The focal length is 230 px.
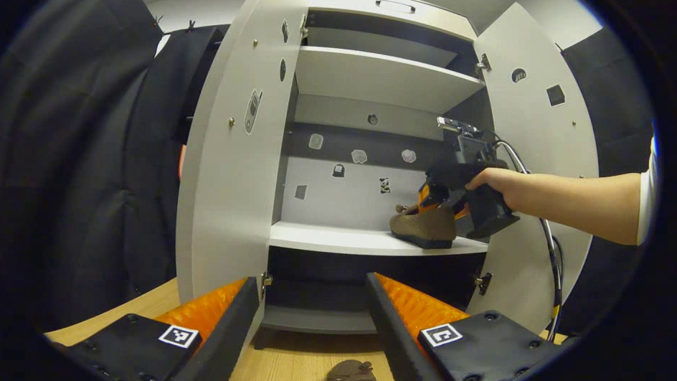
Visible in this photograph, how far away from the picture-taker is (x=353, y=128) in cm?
70.7

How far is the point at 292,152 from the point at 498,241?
25.20 inches

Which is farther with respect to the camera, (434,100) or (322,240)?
(434,100)

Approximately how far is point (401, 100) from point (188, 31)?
1.187 metres

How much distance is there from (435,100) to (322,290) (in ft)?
2.405

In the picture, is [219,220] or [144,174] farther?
[144,174]

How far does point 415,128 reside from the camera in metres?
0.729

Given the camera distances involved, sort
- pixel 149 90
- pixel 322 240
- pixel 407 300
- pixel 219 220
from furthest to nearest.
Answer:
pixel 149 90, pixel 322 240, pixel 219 220, pixel 407 300

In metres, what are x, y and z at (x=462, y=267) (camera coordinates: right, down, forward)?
(0.355, 0.250, 0.551)

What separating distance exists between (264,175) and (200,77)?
859mm

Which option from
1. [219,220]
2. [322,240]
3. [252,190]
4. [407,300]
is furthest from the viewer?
[322,240]

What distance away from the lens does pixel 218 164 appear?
0.162 meters

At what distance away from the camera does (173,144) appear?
2.506ft

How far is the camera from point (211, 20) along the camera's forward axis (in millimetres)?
767

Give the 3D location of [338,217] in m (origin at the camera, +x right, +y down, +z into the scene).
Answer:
(0.000, 0.095, 0.714)

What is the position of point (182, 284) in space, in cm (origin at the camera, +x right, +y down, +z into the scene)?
(-11.1, 8.2, 12.7)

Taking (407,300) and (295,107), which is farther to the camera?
(295,107)

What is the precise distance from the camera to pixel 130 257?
24.88 inches

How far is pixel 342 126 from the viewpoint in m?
0.704

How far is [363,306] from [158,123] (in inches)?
42.46

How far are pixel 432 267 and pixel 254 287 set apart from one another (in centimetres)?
65.6

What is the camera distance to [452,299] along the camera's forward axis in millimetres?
519

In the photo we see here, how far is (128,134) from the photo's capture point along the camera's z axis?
601 mm
